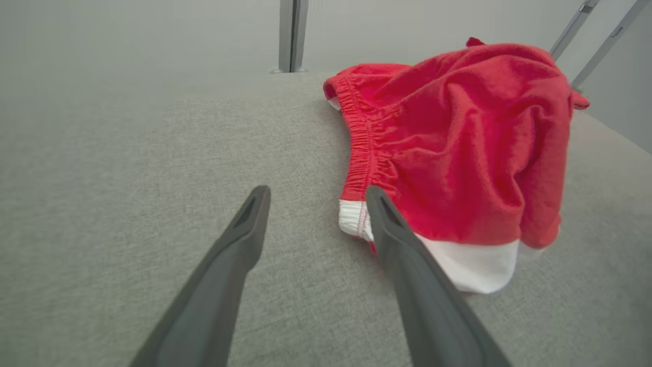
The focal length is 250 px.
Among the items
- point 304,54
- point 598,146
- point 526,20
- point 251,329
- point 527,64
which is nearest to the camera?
point 251,329

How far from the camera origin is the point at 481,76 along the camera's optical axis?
0.152 metres

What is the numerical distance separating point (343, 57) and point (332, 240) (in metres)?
0.636

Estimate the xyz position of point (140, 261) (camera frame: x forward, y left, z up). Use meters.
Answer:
(0.140, 0.106, -0.050)

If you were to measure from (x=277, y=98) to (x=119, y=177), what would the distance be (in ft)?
0.554

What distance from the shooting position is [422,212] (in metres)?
0.155

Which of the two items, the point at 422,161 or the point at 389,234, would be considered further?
the point at 422,161

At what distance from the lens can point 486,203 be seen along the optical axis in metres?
0.127

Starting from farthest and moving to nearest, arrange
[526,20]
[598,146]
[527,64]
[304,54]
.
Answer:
[526,20] > [304,54] > [598,146] > [527,64]

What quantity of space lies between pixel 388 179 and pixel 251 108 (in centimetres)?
17.3

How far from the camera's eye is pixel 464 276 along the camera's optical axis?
0.450 feet

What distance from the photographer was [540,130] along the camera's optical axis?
12.9cm

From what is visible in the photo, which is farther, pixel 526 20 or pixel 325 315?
pixel 526 20

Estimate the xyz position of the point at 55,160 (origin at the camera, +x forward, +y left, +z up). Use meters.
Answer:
(0.184, 0.210, 0.010)

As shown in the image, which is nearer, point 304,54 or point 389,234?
point 389,234

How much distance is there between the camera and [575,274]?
17.9cm

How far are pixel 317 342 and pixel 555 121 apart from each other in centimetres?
16.9

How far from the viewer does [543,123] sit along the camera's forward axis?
0.421ft

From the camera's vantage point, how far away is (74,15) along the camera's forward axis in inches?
16.47

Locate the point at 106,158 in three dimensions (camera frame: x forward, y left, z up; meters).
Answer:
(0.190, 0.172, 0.012)

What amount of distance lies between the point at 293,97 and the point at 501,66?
7.95 inches

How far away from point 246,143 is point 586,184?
1.147 ft

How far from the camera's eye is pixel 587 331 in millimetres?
154
